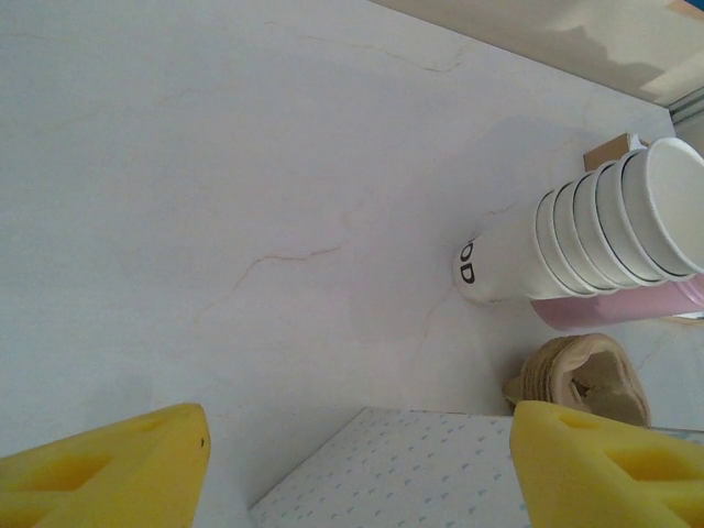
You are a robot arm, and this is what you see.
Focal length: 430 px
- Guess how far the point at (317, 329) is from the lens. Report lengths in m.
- Roughly 0.333 m
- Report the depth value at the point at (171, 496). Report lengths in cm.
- Roughly 7.7 cm
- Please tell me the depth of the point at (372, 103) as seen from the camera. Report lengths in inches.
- Roughly 16.5 in
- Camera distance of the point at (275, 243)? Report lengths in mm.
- Roughly 336 mm
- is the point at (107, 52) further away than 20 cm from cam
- Yep
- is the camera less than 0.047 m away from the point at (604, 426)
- Nope
